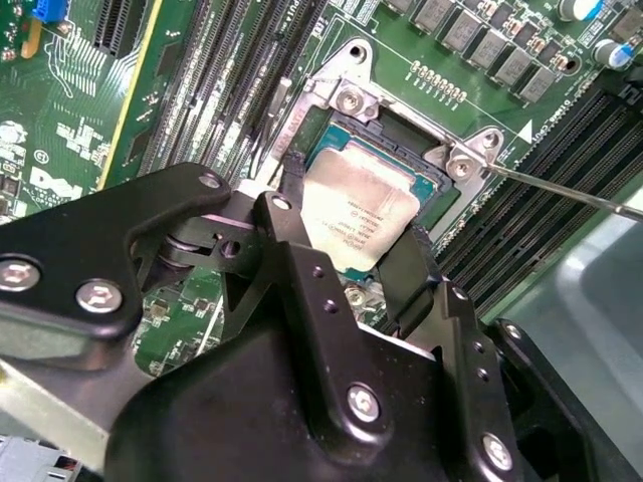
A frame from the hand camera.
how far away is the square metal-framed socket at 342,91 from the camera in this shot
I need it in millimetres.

127

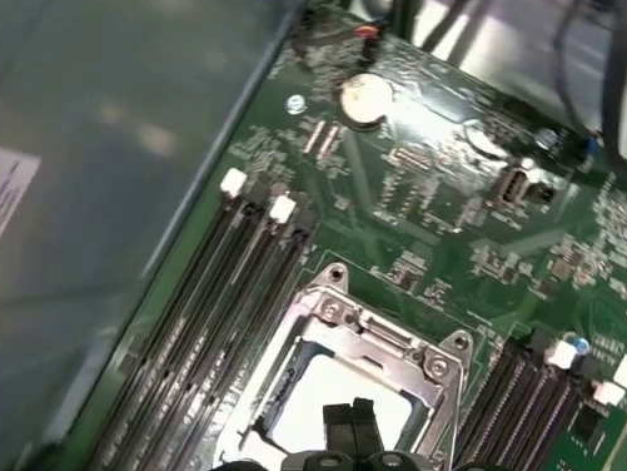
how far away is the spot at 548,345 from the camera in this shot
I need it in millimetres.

178

